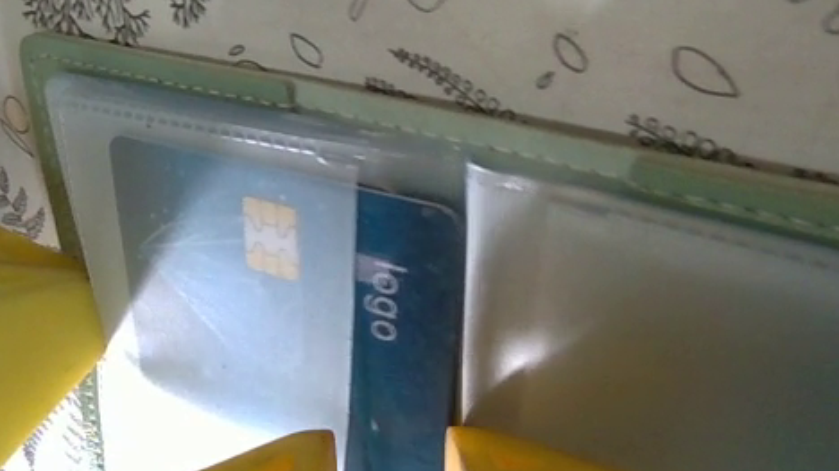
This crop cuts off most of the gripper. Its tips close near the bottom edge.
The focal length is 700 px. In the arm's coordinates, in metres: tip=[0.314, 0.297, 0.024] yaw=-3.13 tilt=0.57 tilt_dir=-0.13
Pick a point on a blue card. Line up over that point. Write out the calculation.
Blue card: pixel (409, 240)
Going straight down, the gripper lands at: (400, 455)
Gap right in the picture ~ 0.001 m
Gap up in the picture ~ 0.032 m
Picture right, in the arm's axes = (cos(yaw), sin(yaw)) = (cos(-3.13), sin(-3.13)) = (-1.000, -0.012)
Picture up, in the arm's axes = (-sin(yaw), cos(yaw)) = (0.012, -1.000)
Move = gap right * picture right + gap up * picture up = 0.001 * (-1.000, -0.012) + 0.032 * (0.012, -1.000) = (-0.001, -0.032) m
Goal = tip + move = (0.314, 0.297) + (-0.001, -0.032) = (0.313, 0.265) m
Distance to move = sqrt((-0.001)**2 + (-0.032)**2) = 0.032 m
Lined up already (within 0.02 m)? 0.032 >= 0.02, so no
